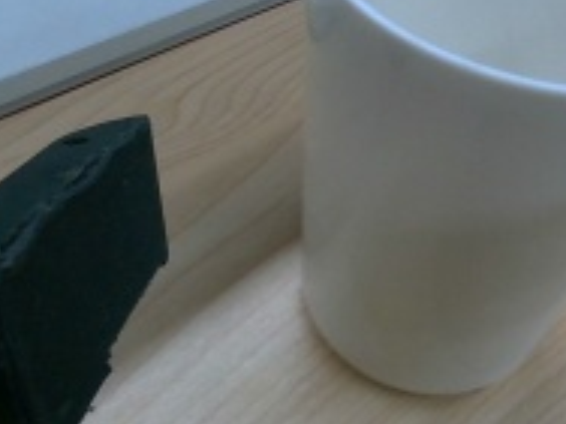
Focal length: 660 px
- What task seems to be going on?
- Possibly reaching for a white cup
- Compute the depth of point column 398, row 181 in camera coordinates. Answer in inches.
- The camera is 4.1 inches from point column 398, row 181.
- What's the camera depth reading for the cup located at column 498, row 103? Answer in inches.
- Somewhere near 3.3 inches.
- In three-dimensional space, how far apart are point column 182, row 215 and the cup located at column 498, row 103? Answer in inches.
- 4.8 inches
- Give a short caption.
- Pale cup beside a dark gripper finger
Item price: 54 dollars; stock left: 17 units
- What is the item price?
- 54 dollars
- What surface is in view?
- Light wood-grain surface
